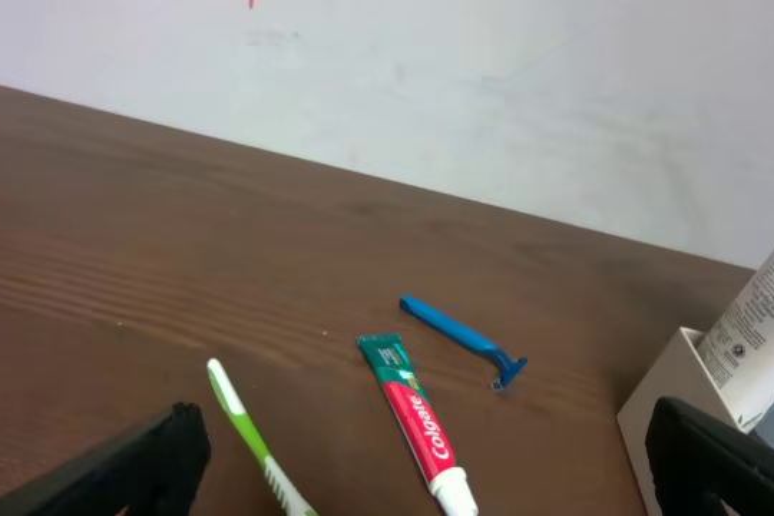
[request] In this wrist-cam shot, is the tube at (381,346) on the left or the right side of the fingers? Reply in plain English.
[reply] Looks like left.
[request] Along the approach vector, what's the offset from the TCP to the tube at (381,346)? Reply in plain English.
[reply] That'd be 20.2 cm.
